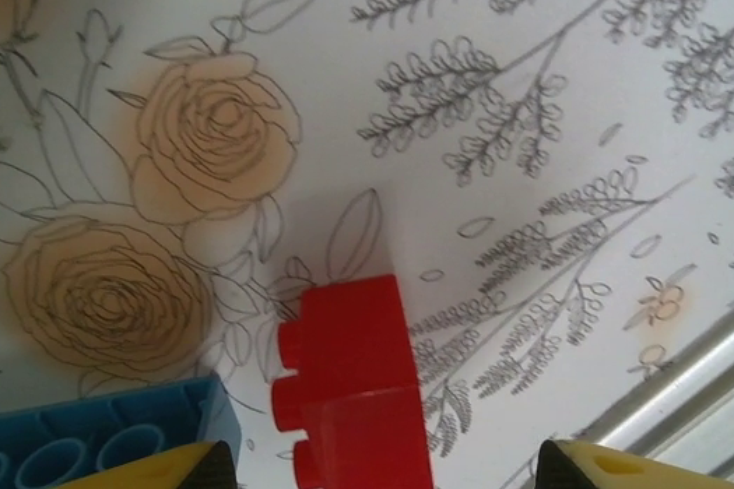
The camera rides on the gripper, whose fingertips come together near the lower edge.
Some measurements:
the blue brick at x=63, y=447 L-R distance from jaws (inches) = left 2.5
the red brick at x=350, y=398 L-R distance from jaws (inches) = left 0.2
tool tip to the blue brick at x=63, y=447 along axis (inches) = 0.4
gripper line to the red brick at x=350, y=398, vertical (wrist cam) (inches) = up 0.6
